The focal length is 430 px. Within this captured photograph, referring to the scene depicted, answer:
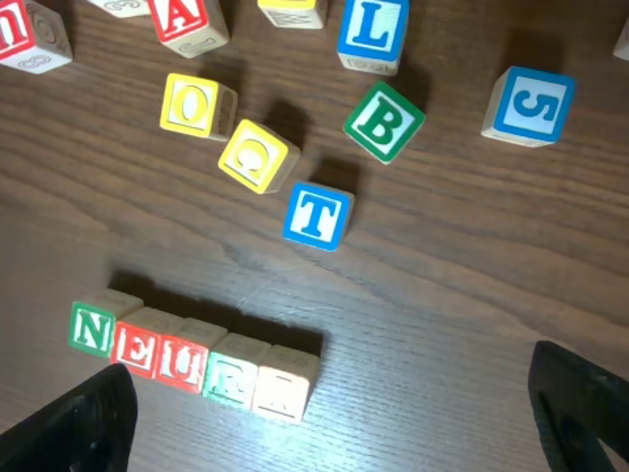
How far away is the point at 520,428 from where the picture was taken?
244 mm

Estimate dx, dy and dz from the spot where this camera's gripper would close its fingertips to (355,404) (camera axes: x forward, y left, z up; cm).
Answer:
(16.7, -2.5, -6.9)

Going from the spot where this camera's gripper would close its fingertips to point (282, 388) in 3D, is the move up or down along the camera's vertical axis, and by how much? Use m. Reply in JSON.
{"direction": "down", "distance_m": 0.051}

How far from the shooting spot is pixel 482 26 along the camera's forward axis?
220mm

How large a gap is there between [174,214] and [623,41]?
25.9 cm

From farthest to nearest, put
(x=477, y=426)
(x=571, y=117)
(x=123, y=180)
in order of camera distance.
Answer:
(x=123, y=180) > (x=477, y=426) > (x=571, y=117)

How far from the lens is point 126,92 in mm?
263

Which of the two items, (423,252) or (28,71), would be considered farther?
(28,71)

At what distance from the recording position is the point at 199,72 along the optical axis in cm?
25.3

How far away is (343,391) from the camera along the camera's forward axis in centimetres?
26.2

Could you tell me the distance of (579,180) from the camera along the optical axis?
22.1 cm

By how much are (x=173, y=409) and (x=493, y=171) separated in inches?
9.94

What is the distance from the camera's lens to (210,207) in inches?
10.34

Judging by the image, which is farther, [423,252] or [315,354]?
[315,354]

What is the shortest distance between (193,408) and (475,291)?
0.196 m

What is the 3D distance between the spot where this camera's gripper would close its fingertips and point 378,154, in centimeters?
14.1

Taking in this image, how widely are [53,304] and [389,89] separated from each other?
0.865ft

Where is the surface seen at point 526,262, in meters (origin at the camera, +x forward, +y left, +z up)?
(0.232, -0.116, -0.015)

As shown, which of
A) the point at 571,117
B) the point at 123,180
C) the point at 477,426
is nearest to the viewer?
the point at 571,117

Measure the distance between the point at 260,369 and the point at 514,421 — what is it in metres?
0.150

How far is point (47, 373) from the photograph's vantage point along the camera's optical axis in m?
0.304

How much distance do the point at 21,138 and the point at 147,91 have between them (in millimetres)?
98

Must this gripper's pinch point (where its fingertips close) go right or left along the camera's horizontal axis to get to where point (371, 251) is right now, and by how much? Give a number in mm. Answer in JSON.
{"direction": "right", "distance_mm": 33}

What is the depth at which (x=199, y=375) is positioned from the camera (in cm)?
24.6

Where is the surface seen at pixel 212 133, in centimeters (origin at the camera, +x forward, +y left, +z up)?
(22.7, 5.4, 5.5)

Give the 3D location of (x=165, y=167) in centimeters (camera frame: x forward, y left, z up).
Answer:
(26.5, 9.2, 4.3)

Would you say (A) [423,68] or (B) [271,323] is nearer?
(A) [423,68]
